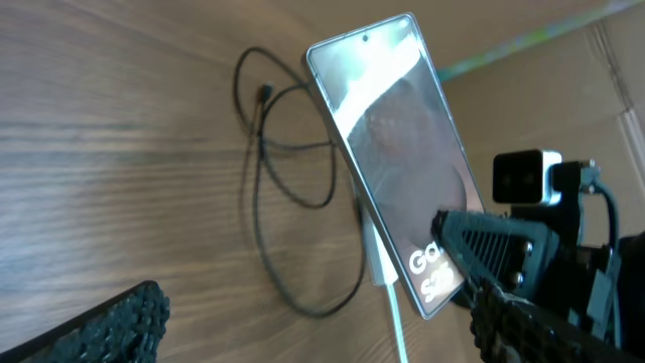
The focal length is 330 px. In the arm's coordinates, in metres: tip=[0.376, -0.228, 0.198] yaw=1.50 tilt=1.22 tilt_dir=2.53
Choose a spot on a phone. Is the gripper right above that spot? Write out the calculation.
Phone: at (388, 122)
Spot straight below the gripper: (48, 322)
Error right in the image ≈ 0.060 m
Error up in the image ≈ 0.100 m
Image right, in the arm's axes = (cos(yaw), sin(yaw)) = (cos(1.50), sin(1.50)) = (0.071, 0.997)
Image up, in the arm's axes = (-sin(yaw), cos(yaw)) = (-0.997, 0.071)
Move = error right * image right + error up * image up = 0.060 * (0.071, 0.997) + 0.100 * (-0.997, 0.071) = (-0.095, 0.067) m
New position = tip + move = (0.376, -0.228) + (-0.095, 0.067) = (0.281, -0.161) m
Length of the move = sqrt((-0.095)^2 + 0.067^2) = 0.116 m
Lined up (within 0.02 m)? 0.116 >= 0.02, so no
